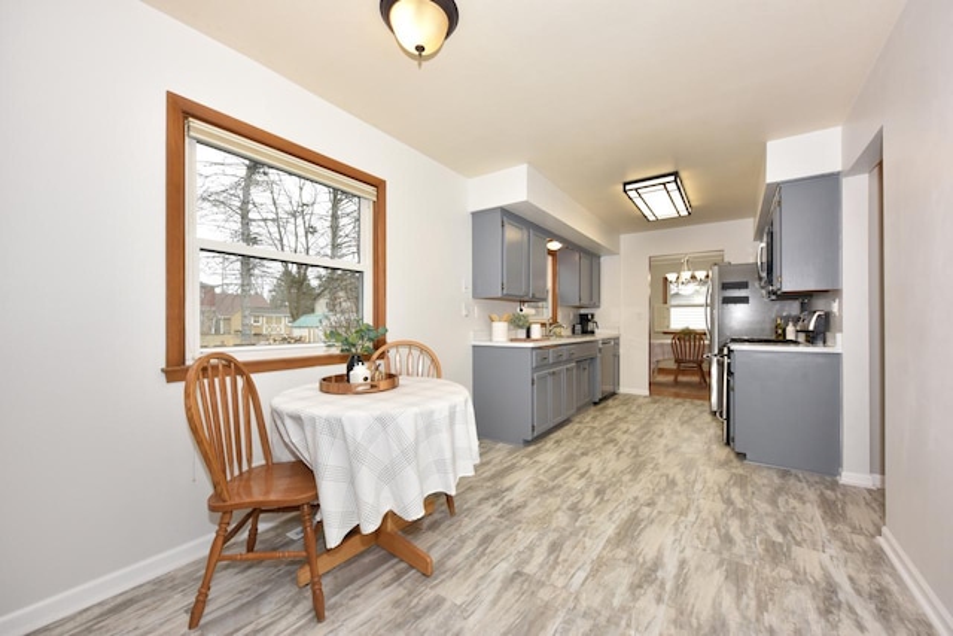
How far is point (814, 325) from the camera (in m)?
3.234
